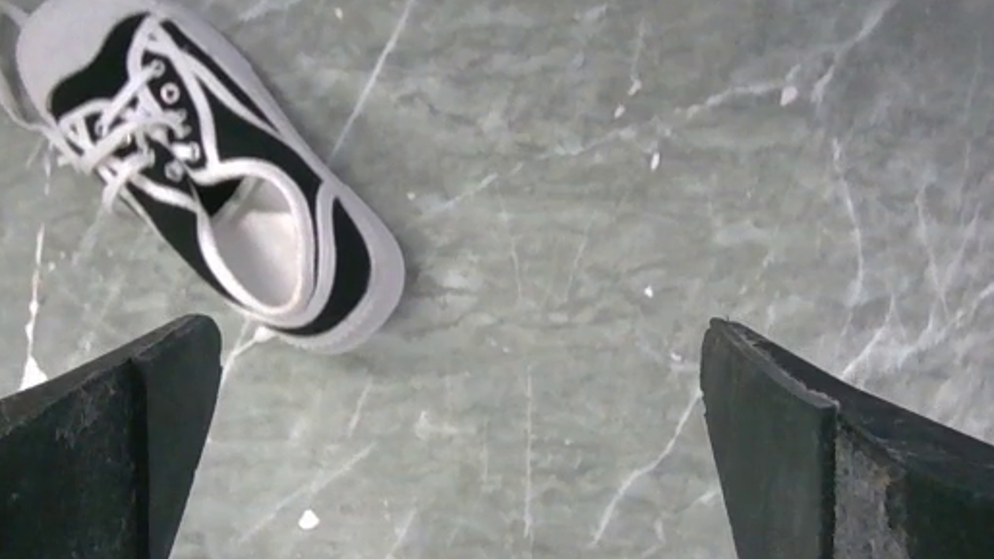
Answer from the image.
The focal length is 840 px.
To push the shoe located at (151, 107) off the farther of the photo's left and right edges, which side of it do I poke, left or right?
Left.

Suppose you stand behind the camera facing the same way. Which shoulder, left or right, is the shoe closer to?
Left.

